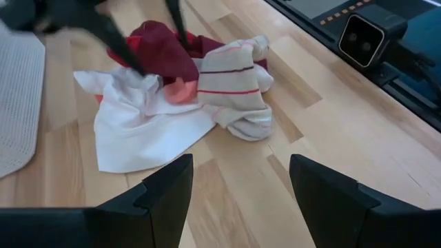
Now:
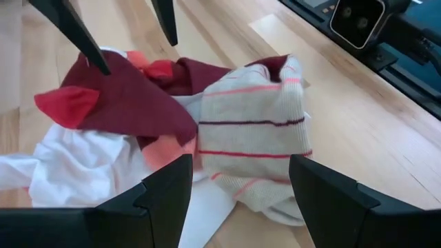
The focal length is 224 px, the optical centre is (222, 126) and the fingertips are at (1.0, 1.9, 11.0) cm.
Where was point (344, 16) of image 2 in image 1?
[350, 40]
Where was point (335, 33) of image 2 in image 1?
[343, 52]
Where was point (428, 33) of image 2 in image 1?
[421, 56]
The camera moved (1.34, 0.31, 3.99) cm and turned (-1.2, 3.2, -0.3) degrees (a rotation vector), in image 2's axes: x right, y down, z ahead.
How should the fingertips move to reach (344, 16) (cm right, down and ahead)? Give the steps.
Match in image 1: (350, 40)
Lens distortion: small
With the camera's turn undone = (350, 40) rotated by (1.2, -3.2, 0.3) degrees = (335, 38)
Shift in y = 38 − 16 = 22 px
Pixels from centre = 38 − 126 = -88 px
Depth = (focal length × move down − pixels from centre × move ahead) ÷ shift = (224 × 0.31 − (-88) × 3.99) ÷ 22 = (69.44 − (-351.12)) ÷ 22 = 420.56 ÷ 22 = 19.1 cm
Right of the camera ≈ 10.5 cm
Down from the camera ≈ -9.5 cm
Offset = (right, down, depth) − fingertips = (10.5, -9.5, 19.1) − (1.0, 1.9, 11.0) = (9.5, -11.4, 8.1) cm
Would the fingertips close on that exact spot? no
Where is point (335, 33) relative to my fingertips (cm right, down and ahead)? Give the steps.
Match in image 1: (343, 52)
Lens distortion: small
With the camera's turn undone = (343, 52) rotated by (1.2, -3.2, 0.3) degrees = (328, 50)
Shift in y = 50 − 33 = 17 px
Pixels from centre = 50 − 126 = -76 px
Depth = (focal length × move down − pixels from centre × move ahead) ÷ shift = (224 × 0.31 − (-76) × 3.99) ÷ 17 = (69.44 − (-303.24)) ÷ 17 = 372.68 ÷ 17 = 21.9 cm
Right of the camera ≈ 11.2 cm
Down from the camera ≈ -9.2 cm
Offset = (right, down, depth) − fingertips = (11.2, -9.2, 21.9) − (1.0, 1.9, 11.0) = (10.2, -11.1, 10.9) cm
Would the fingertips close on that exact spot? no
